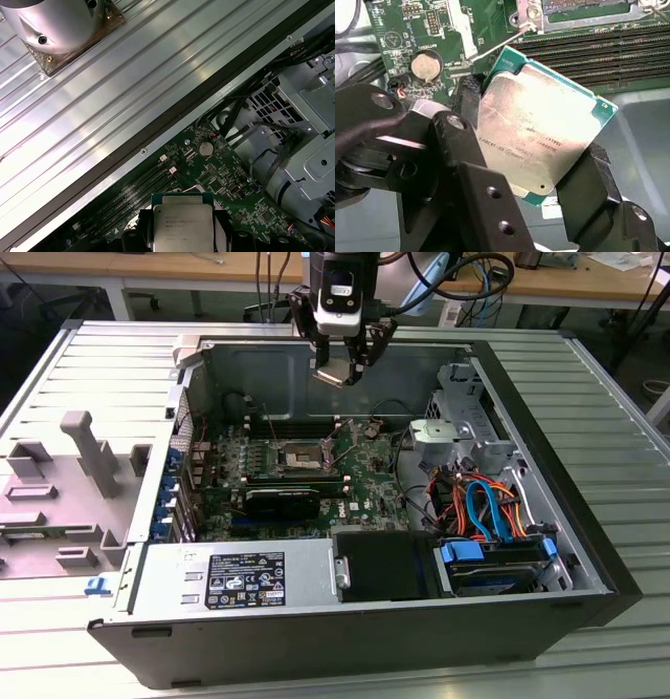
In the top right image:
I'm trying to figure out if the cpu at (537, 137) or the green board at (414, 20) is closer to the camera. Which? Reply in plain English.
That's the cpu.

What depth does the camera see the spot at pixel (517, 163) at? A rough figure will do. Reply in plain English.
The depth is 15 centimeters.

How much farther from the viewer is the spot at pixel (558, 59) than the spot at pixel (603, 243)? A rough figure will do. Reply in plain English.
17 centimeters, approximately.

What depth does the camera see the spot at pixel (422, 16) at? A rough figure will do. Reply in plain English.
Maybe 27 centimeters.

